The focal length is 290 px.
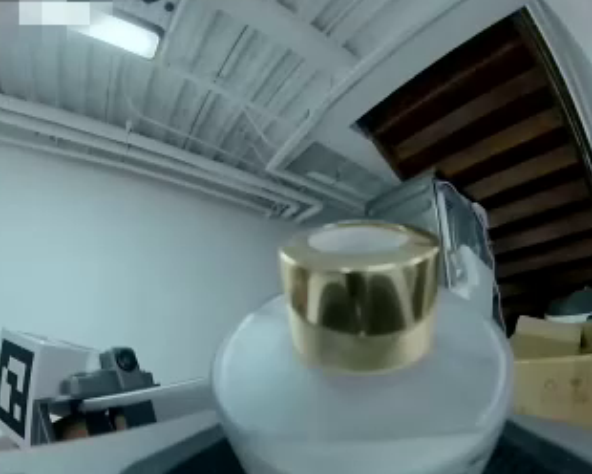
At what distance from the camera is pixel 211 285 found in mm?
2513

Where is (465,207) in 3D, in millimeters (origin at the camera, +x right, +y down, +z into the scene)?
(873, -169, 1333)

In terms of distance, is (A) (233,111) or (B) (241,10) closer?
(B) (241,10)

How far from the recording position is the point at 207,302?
2.444 m

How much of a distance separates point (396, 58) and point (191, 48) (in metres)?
1.301

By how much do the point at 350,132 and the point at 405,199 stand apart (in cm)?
89.9

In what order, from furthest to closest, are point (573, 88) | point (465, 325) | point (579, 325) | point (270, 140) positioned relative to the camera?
point (270, 140), point (573, 88), point (579, 325), point (465, 325)

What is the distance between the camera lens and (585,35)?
2.139 ft

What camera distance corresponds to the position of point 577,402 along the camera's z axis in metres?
0.377

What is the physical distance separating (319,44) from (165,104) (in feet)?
4.409

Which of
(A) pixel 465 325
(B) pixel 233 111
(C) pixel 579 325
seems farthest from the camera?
(B) pixel 233 111

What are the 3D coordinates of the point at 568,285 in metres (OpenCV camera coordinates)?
(2.368, 0.411, 1.796)

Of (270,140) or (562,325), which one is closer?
(562,325)

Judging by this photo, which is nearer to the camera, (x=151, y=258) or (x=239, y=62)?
(x=239, y=62)

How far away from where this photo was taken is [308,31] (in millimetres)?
1488

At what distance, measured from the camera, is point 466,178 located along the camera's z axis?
1.953 meters

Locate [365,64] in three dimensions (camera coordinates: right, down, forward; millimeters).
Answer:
(357, -1007, 1511)

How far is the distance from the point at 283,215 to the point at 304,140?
102.8cm

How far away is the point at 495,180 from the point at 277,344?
230.8 centimetres

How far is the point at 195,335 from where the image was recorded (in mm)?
2303

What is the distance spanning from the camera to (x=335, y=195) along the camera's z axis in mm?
2796

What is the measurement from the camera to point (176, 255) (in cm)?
244.1

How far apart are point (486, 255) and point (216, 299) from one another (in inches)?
83.21
